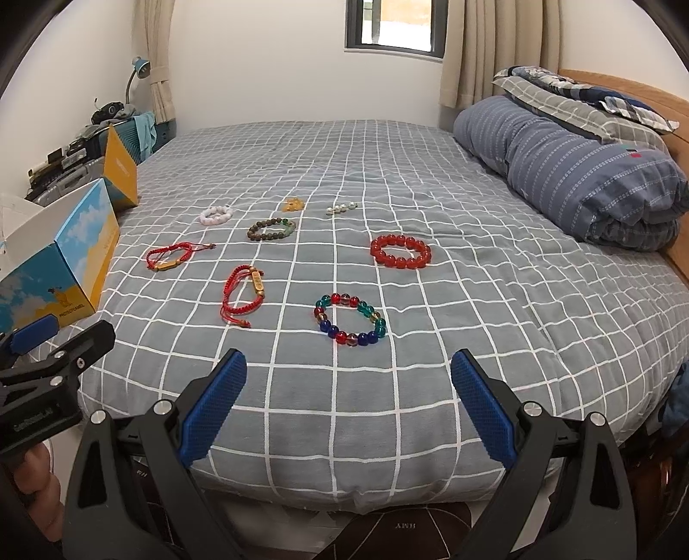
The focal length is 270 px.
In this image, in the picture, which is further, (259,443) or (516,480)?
(259,443)

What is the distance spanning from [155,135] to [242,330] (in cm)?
141.5

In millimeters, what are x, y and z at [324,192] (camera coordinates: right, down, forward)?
(-54, -174, 502)

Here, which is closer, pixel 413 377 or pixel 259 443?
pixel 259 443

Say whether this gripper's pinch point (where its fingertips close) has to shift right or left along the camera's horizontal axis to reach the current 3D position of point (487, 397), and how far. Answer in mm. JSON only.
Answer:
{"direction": "right", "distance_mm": 45}

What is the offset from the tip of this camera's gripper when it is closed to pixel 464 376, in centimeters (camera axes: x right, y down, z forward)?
(4.5, 0.3, -3.2)

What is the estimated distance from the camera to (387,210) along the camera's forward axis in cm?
42.7

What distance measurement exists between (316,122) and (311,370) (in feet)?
4.050

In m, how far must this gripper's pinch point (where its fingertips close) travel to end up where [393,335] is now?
0.110

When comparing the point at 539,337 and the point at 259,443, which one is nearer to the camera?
the point at 259,443

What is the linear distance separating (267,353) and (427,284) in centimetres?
18.7

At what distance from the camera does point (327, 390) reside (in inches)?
7.34

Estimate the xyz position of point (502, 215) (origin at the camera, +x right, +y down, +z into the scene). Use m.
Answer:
(0.290, -0.125, 0.441)

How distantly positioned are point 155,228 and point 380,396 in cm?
45.4

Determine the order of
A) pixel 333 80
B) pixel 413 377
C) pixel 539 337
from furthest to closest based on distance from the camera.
pixel 333 80
pixel 539 337
pixel 413 377

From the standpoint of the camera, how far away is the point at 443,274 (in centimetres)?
30.8

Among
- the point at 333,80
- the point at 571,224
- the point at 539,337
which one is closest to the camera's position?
the point at 539,337

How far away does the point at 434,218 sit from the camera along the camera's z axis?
0.418 meters

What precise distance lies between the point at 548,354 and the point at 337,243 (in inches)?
11.24

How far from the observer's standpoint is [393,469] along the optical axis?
153mm

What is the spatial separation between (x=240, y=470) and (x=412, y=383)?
15.0 cm

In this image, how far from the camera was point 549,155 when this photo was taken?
0.420 m

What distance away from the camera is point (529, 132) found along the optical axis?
1.634 feet

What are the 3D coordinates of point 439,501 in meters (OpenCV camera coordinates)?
(0.072, 0.181, 0.152)

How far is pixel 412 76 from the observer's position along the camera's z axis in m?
0.973

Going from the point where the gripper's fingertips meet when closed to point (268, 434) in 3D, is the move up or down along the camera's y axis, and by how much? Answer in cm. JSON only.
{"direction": "down", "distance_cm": 7.3}

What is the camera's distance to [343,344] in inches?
8.64
